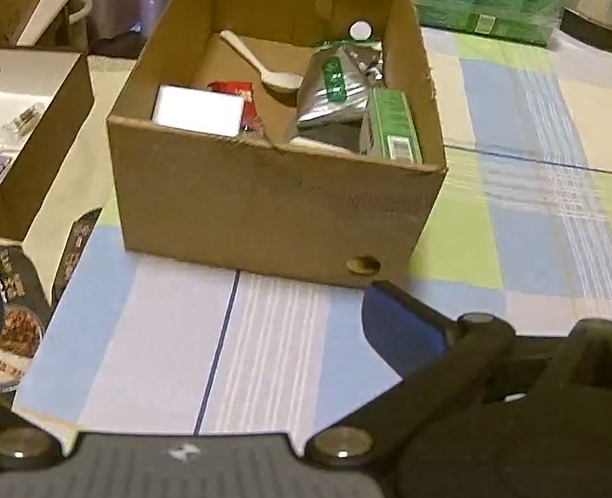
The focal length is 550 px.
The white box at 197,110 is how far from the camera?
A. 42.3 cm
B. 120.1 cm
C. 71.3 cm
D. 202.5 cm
A. 42.3 cm
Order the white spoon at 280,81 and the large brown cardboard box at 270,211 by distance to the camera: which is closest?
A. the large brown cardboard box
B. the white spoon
A. the large brown cardboard box
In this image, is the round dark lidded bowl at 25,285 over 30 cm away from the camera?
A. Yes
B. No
A. Yes
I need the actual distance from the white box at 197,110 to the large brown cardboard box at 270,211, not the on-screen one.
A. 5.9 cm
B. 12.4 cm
B. 12.4 cm
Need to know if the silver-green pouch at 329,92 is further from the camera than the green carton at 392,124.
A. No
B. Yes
B. Yes
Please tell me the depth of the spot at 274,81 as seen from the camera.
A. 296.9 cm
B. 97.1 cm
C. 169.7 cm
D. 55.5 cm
D. 55.5 cm
